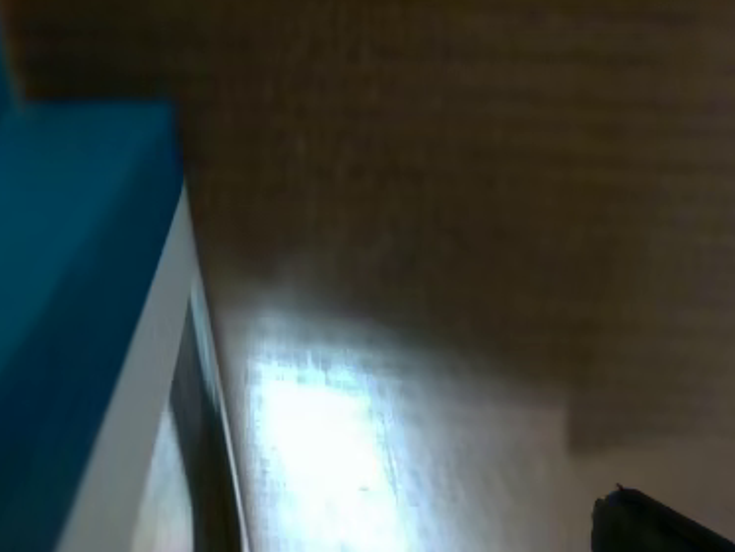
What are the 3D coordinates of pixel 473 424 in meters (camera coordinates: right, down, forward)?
(0.018, 0.025, 0.112)

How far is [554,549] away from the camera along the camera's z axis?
12.6cm

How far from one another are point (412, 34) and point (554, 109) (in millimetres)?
22

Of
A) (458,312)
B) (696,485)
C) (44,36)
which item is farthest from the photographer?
(696,485)

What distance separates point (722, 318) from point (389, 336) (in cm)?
5.2

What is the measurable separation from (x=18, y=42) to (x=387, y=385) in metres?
0.074

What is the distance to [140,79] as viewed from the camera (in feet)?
0.270

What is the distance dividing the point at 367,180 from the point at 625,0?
39mm

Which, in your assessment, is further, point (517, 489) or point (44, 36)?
point (517, 489)

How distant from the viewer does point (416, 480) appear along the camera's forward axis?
0.115 m

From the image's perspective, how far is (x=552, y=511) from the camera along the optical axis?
122mm

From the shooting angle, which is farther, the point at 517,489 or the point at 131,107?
the point at 517,489

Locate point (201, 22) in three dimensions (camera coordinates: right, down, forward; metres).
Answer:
(-0.021, -0.032, 0.081)

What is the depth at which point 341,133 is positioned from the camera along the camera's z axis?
89 mm

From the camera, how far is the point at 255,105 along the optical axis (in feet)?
0.281

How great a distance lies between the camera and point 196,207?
0.090 metres

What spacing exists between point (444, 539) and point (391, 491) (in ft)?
0.052

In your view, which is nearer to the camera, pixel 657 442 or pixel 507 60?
pixel 507 60

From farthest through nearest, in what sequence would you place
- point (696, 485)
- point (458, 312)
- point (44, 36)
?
point (696, 485) > point (458, 312) > point (44, 36)

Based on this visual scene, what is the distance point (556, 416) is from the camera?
0.112m

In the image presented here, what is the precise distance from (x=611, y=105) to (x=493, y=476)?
2.54 inches

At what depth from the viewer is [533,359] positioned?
0.107 metres

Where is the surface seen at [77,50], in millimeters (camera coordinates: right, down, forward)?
(-38, -30, 80)
